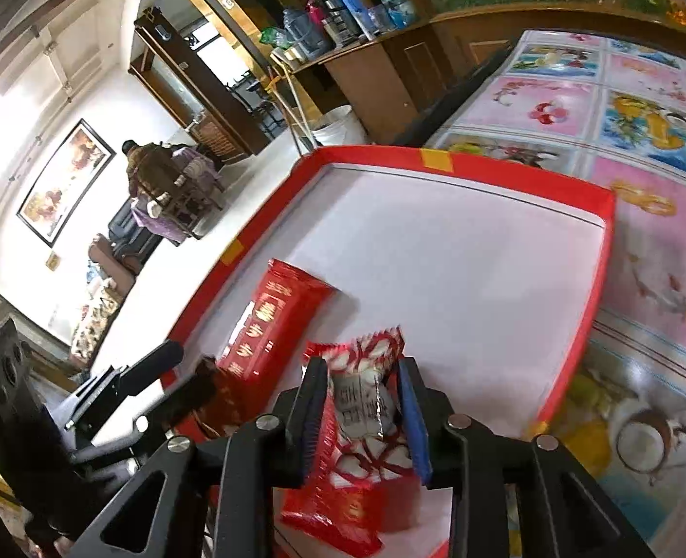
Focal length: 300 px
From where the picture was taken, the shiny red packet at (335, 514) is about 9.6 cm away.
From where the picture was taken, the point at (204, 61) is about 259.7 cm away.
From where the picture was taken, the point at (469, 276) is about 15.1 cm away.
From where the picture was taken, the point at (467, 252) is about 15.9 cm away.
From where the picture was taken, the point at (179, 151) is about 270.3 cm away.
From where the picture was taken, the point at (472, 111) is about 26.0 cm away.
